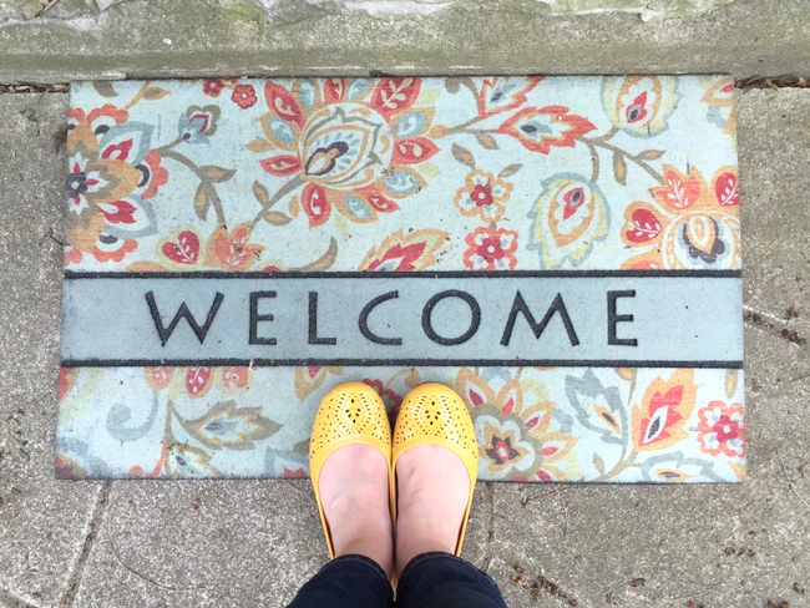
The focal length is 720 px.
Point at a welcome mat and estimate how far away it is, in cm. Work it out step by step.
Location: (405, 270)
Endpoints: (66, 270), (739, 270)
Span in pixels = 739 - 66 = 673 px
Actual span ~ 75.3 cm
Distance = focal length * actual span / span in pixels = 720 * 75.3 / 673 = 80.6 cm
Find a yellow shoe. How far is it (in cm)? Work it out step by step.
Location: (347, 429)
Endpoints: (329, 556), (365, 384)
Span in pixels = sqrt((365 - 329)**2 + (556 - 384)**2) = 176 px
Actual span ~ 19.2 cm
Distance = focal length * actual span / span in pixels = 720 * 19.2 / 176 = 78.5 cm
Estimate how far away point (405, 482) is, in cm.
79.2
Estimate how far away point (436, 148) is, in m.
0.809
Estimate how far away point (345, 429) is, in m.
0.777
